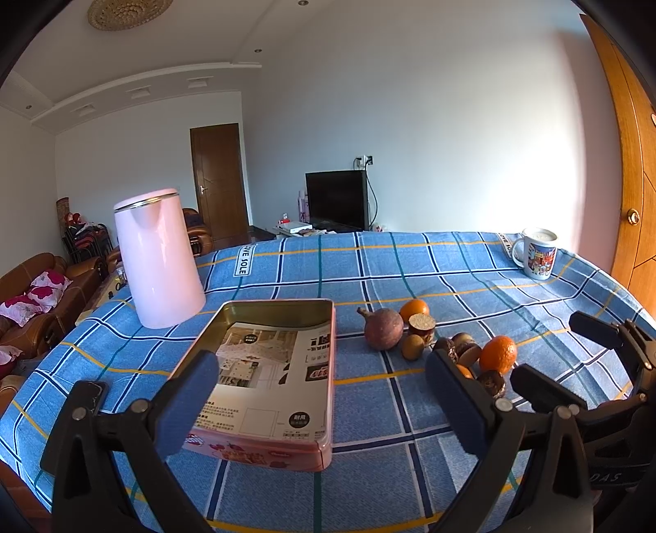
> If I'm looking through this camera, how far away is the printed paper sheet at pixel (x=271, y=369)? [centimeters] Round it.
That's 26 centimeters.
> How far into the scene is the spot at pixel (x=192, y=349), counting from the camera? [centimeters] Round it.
The spot at pixel (x=192, y=349) sits about 24 centimeters away.
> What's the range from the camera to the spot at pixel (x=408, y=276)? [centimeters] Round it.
The camera is 45 centimeters from the spot at pixel (x=408, y=276).
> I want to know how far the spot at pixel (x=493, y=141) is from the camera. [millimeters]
930 millimeters.
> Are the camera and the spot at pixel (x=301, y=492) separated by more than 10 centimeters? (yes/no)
Yes.
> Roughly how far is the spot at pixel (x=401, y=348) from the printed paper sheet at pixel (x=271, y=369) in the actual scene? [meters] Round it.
approx 0.15 meters
